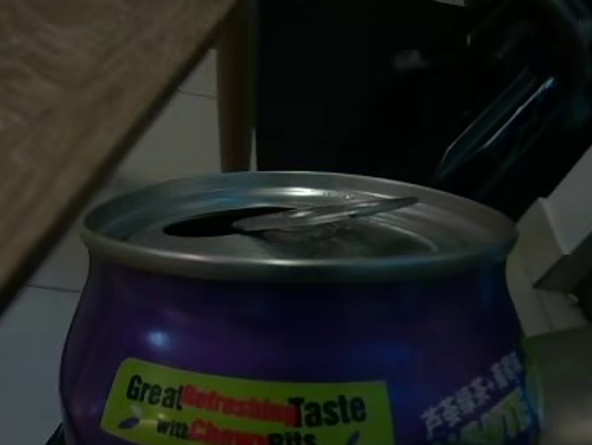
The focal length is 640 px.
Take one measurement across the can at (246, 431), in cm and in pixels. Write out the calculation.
Real size ≈ 4.6 cm
Edges: (66, 431), (533, 431)
Size in the image = 533 - 66 = 467 px
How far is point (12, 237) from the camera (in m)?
0.135
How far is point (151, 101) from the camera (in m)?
0.169
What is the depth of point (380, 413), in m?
0.056
